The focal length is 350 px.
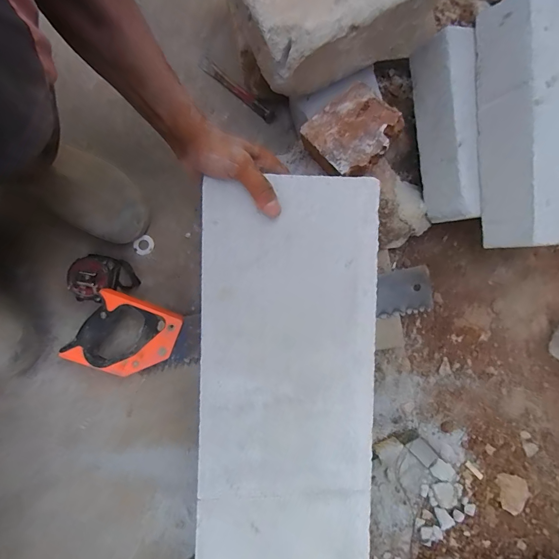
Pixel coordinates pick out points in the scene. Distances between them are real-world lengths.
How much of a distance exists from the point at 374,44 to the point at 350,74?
0.049 m

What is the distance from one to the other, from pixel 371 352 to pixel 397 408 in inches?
9.16

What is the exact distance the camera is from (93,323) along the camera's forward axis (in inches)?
19.76

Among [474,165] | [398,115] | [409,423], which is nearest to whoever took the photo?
[398,115]

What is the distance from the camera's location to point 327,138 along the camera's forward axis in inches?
17.64

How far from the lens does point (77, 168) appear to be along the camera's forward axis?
51.1 centimetres

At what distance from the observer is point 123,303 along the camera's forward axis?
1.638 feet

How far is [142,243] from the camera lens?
0.554m

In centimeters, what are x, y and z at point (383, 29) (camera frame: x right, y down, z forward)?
(12.0, -28.8, 40.9)

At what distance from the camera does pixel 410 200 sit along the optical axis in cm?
53.6

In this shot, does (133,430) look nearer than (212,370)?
No

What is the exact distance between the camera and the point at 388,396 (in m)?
0.573

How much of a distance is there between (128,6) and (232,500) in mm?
504

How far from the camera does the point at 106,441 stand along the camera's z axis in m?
0.520

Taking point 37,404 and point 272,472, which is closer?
point 272,472

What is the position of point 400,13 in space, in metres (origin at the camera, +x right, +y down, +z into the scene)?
(0.135, -0.298, 0.397)

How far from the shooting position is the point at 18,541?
1.622 ft

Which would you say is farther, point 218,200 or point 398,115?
point 398,115

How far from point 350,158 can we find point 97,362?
443 mm

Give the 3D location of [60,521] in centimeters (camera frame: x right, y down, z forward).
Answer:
(-31.4, 34.7, 50.9)

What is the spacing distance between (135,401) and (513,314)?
0.615 meters

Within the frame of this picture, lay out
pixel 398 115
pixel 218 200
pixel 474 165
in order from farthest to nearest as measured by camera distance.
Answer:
pixel 474 165 > pixel 398 115 > pixel 218 200

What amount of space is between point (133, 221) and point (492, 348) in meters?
0.594
